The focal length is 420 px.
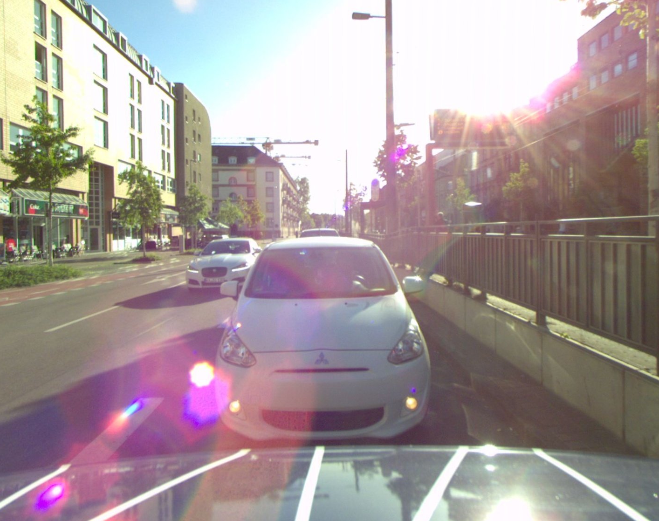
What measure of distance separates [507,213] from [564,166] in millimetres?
15973

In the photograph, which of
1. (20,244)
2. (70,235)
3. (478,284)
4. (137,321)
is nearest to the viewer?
(478,284)

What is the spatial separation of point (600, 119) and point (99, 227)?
4864 centimetres

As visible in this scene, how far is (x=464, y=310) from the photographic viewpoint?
564 cm

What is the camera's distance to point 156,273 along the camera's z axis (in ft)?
64.5

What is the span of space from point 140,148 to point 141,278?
91.0 feet

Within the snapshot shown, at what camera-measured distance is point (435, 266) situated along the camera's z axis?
7.62m

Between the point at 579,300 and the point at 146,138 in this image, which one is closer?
the point at 579,300

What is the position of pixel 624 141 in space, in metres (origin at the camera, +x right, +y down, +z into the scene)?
(27.53, -11.20, 39.71)

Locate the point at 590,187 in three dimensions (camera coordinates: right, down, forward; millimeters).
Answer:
(26533, -7514, 43445)

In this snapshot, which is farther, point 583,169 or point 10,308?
point 583,169

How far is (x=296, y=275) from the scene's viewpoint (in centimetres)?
495

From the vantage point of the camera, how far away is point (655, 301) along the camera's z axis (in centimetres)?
262

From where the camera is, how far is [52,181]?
17658 mm

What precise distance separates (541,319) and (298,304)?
2.47 metres

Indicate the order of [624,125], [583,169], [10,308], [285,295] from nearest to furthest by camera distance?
1. [285,295]
2. [10,308]
3. [624,125]
4. [583,169]

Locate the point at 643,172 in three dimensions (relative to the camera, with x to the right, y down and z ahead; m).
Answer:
(12.35, -3.53, 16.84)

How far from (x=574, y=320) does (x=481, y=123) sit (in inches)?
234

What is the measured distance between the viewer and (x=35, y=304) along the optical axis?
447 inches

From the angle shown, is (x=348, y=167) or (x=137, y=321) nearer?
(x=137, y=321)

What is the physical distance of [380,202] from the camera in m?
23.5

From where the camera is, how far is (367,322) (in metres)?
3.50

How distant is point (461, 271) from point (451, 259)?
52cm
